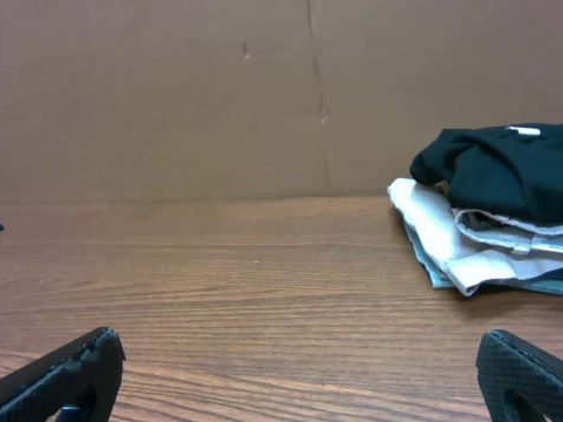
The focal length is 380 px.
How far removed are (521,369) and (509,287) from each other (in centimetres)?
35.1

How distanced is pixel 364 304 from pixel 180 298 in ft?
0.681

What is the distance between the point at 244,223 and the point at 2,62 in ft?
1.627

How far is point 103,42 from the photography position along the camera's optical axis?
598 mm

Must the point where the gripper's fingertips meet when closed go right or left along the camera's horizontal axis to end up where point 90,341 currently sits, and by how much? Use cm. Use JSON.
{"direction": "left", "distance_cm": 4.6}

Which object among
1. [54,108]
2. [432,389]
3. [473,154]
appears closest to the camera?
[432,389]

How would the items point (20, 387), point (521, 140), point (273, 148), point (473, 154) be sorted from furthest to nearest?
point (273, 148), point (521, 140), point (473, 154), point (20, 387)

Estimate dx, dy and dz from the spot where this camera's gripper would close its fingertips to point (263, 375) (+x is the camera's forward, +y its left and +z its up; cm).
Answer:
(22.8, 1.9, -10.5)

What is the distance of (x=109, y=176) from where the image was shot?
0.727 m

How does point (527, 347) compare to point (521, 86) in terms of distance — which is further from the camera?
point (521, 86)

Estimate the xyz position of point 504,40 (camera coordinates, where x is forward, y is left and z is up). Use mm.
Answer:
(481, -294, 224)

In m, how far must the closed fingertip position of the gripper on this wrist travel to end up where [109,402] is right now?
0.047

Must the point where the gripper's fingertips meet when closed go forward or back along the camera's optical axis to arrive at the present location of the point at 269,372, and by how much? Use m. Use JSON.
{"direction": "forward", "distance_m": 0.230}

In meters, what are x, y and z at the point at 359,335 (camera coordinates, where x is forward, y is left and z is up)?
(0.346, -0.072, -0.115)

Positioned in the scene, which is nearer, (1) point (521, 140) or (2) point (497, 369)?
(2) point (497, 369)

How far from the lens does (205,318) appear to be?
0.401 m

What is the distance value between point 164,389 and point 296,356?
0.374 feet

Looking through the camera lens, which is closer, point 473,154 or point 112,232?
point 473,154

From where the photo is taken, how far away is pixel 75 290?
1.605 feet

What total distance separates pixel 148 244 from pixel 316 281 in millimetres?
281

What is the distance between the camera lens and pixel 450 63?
0.508m

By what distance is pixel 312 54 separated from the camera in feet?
1.774

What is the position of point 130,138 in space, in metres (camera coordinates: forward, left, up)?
(0.676, 0.262, 0.126)

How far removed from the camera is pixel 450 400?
0.900 ft

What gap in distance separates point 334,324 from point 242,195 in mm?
366

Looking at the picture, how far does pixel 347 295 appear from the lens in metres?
0.401

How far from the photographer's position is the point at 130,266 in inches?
20.56
